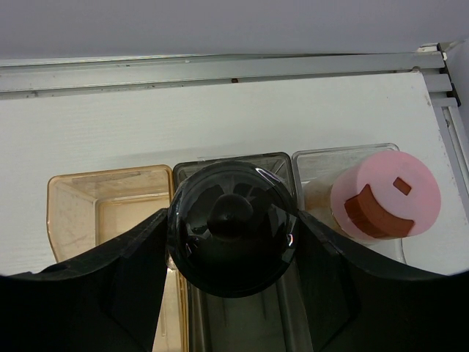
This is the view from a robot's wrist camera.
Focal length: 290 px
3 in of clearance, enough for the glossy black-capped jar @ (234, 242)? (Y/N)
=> Y.
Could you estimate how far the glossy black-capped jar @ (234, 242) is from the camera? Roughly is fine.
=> 13 cm, roughly.
